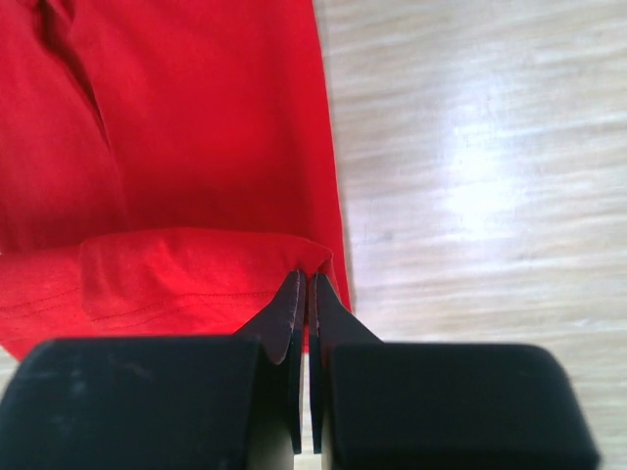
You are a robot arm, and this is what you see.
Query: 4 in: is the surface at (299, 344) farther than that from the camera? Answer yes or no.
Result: no
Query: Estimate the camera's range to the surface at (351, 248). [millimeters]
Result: 233 mm
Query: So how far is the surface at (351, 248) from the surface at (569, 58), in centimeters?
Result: 14.6 cm
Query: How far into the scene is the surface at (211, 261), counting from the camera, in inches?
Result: 7.0 in
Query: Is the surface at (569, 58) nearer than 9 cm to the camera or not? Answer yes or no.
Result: no
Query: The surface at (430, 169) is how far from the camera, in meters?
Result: 0.211 m
